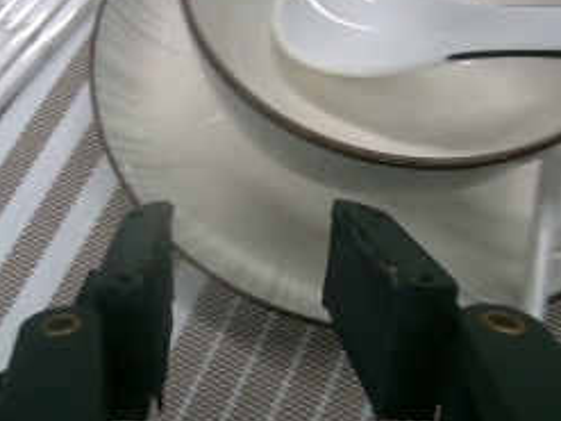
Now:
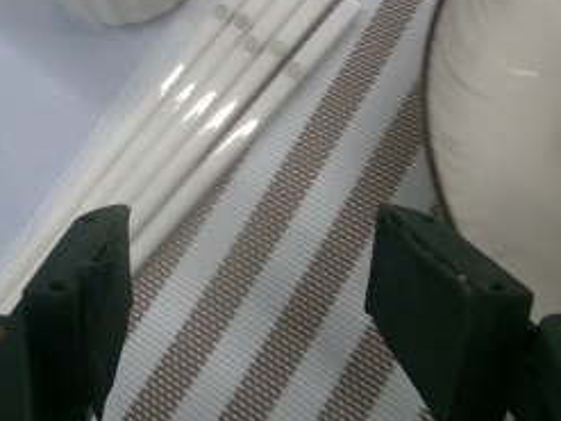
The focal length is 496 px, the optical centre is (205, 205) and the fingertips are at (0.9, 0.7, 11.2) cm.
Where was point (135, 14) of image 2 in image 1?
out of view
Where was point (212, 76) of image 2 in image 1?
out of view
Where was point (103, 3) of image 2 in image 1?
out of view
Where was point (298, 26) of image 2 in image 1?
[44, 9]
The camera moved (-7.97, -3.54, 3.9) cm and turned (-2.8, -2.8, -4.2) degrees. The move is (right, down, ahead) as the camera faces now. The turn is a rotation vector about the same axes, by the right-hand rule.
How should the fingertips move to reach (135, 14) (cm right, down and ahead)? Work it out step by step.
Same point in image 1: out of view, so can't triangulate
Depth ≈ 16.5 cm
Right of the camera = (x − centre x) × depth / focal length = (135 − 205) × 16.5 / 496 = -2.3 cm
Down from the camera = (y − centre y) × depth / focal length = (14 − 205) × 16.5 / 496 = -6.4 cm
From the fingertips = (right, down, depth) − fingertips = (-2.3, -6.4, 16.5) − (0.9, 0.7, 11.2) = (-3.2, -7.1, 5.3) cm
Between the fingers? no
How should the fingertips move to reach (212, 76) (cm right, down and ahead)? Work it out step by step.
Same point in image 1: out of view, so can't triangulate
Depth ≈ 15.9 cm
Right of the camera = (x − centre x) × depth / focal length = (212 − 205) × 15.9 / 496 = 0.2 cm
Down from the camera = (y − centre y) × depth / focal length = (76 − 205) × 15.9 / 496 = -4.1 cm
From the fingertips = (right, down, depth) − fingertips = (0.2, -4.1, 15.9) − (0.9, 0.7, 11.2) = (-0.7, -4.8, 4.7) cm
Between the fingers? no
